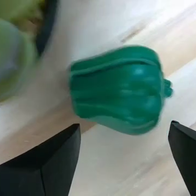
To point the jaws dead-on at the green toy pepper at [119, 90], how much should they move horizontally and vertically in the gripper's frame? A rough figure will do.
Left: 0 cm, up: 3 cm
